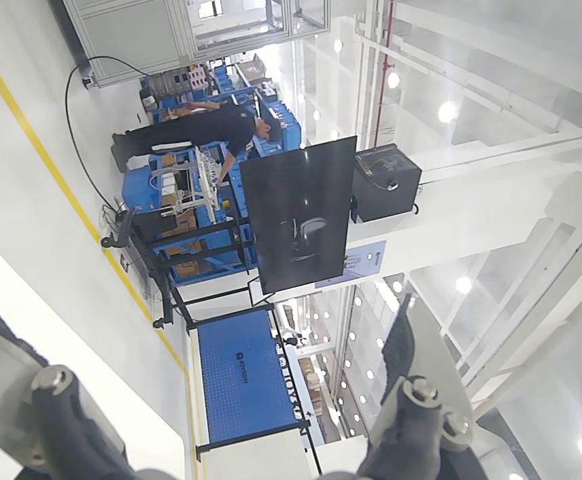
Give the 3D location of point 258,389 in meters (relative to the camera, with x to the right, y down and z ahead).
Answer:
(-0.326, 1.570, 3.248)

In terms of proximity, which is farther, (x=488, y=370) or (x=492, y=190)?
(x=488, y=370)

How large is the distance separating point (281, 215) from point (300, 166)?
408mm

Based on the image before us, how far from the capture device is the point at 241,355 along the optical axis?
139.89 inches

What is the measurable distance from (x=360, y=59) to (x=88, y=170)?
16.506 ft

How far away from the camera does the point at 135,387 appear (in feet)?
6.480

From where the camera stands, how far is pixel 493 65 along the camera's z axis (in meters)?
4.686

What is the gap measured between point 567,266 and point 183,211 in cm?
478.3

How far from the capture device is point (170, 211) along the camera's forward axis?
252.6 cm

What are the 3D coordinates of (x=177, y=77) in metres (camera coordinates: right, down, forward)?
(-1.749, -2.506, 5.118)

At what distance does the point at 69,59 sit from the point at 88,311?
189.8cm

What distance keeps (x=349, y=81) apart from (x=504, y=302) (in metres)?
4.339

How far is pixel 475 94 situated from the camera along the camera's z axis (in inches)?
185.43

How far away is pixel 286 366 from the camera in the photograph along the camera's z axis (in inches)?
134.32

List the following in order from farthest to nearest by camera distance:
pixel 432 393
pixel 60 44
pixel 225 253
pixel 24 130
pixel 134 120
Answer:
1. pixel 134 120
2. pixel 225 253
3. pixel 60 44
4. pixel 24 130
5. pixel 432 393

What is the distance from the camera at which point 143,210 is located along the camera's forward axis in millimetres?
2704

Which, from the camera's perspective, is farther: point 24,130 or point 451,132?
point 451,132

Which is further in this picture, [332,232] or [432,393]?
[332,232]

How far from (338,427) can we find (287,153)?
5.424 metres

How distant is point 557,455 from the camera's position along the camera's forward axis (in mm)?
4886

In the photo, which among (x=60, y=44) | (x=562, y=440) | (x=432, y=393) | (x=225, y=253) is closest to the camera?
(x=432, y=393)

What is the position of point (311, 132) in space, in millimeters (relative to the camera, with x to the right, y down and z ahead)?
(356, -1993, 6468)

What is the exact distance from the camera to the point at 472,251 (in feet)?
14.020
